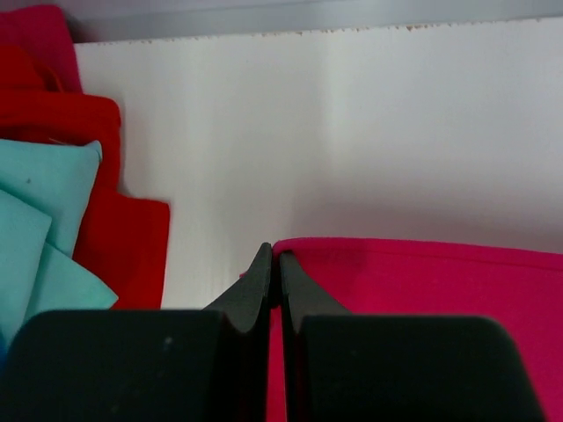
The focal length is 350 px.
Prompt: Tell me how far into the scene the surface at x=55, y=107 sits, measured from the camera. Report lengths in m.
Response: 0.203 m or so.

Prompt: Looking at this photo, what's the depth of the surface at x=517, y=190? Report lengths in m.
Response: Its depth is about 0.217 m.

Prompt: Is the surface at x=449, y=158 nearer to the point the photo was taken from than the surface at x=233, y=298? Reply YES or NO.
Response: NO.

Prompt: Roughly how far is the surface at x=233, y=298 from the surface at x=405, y=53 in the actual scene? Report lengths in m.
Response: It comes to 0.210 m.

Prompt: the depth at the surface at x=405, y=53? Report lengths in m.
Response: Its depth is about 0.226 m.

Prompt: checking depth order, the surface at x=326, y=44 or the surface at x=12, y=148 nearer the camera?
Response: the surface at x=12, y=148

